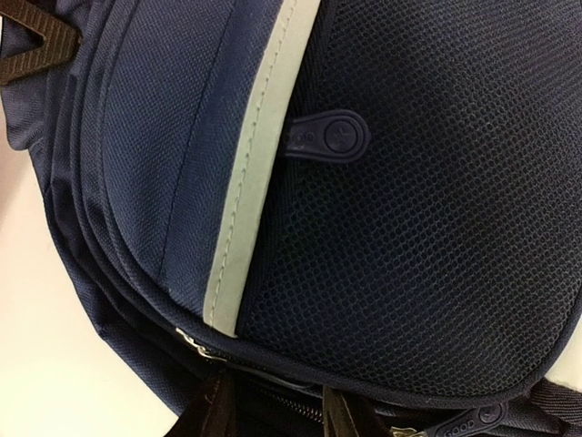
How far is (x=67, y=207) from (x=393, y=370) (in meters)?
0.14

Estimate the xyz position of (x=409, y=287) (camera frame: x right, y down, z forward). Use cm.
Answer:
(3.3, 1.8, 7.7)

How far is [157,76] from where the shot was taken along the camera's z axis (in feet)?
0.31

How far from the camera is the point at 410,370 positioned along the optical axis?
0.249ft

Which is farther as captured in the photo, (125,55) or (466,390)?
(125,55)

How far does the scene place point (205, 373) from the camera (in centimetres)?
10.0

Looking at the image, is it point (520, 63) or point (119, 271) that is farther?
point (119, 271)

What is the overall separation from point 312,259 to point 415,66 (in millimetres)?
62

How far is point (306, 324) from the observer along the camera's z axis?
0.08 m

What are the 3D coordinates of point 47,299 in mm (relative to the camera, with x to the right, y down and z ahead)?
(-151, 51, 156)

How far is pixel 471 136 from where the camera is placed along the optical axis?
0.07 meters

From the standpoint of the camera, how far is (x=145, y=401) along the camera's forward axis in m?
0.14

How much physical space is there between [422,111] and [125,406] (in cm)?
19.7

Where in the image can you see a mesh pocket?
(418, 228)

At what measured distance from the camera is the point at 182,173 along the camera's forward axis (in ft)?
0.31

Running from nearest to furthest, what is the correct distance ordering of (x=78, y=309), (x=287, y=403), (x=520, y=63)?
(x=520, y=63)
(x=287, y=403)
(x=78, y=309)

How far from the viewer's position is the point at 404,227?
0.255 feet
